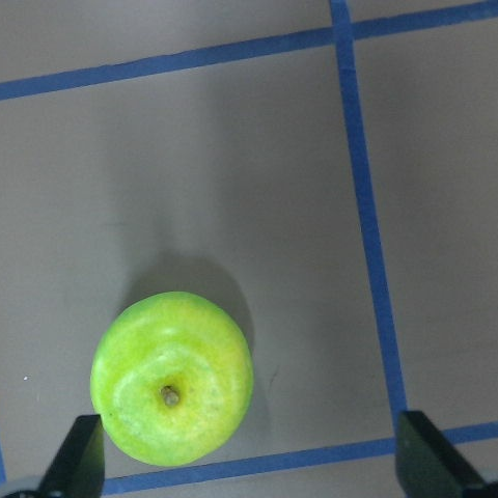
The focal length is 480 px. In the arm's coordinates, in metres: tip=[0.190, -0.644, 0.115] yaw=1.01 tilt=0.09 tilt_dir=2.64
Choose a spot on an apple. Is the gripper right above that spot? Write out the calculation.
Apple: at (172, 368)
Where the gripper would land: (238, 371)
Gap right in the picture ≈ -0.030 m
Gap up in the picture ≈ 0.002 m
Picture right, in the arm's axes = (cos(yaw), sin(yaw)) = (cos(1.01), sin(1.01)) = (0.532, 0.847)
Picture up, in the arm's axes = (-sin(yaw), cos(yaw)) = (-0.847, 0.532)
Move = gap right · picture right + gap up · picture up = -0.030 · (0.532, 0.847) + 0.002 · (-0.847, 0.532) = (-0.018, -0.024) m
Target = tip + move = (0.190, -0.644) + (-0.018, -0.024) = (0.172, -0.668) m
Distance to move = √((-0.018)² + (-0.024)²) = 0.030 m
Lined up (within 0.02 m)? 0.030 ≥ 0.02, so no
